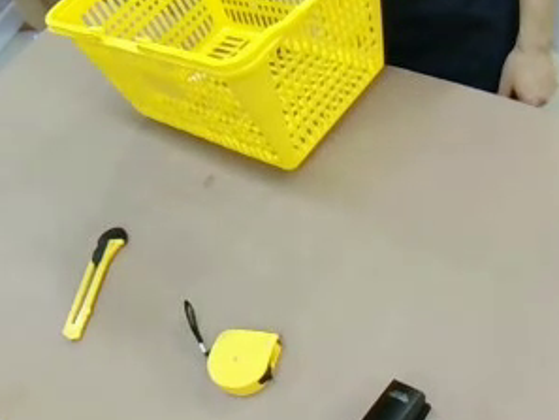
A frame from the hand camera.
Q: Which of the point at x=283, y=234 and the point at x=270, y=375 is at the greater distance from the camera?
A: point at x=283, y=234
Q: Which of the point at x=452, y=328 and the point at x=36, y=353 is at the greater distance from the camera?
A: point at x=36, y=353
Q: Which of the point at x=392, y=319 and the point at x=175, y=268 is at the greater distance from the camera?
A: point at x=175, y=268
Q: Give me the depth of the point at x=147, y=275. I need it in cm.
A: 71.8
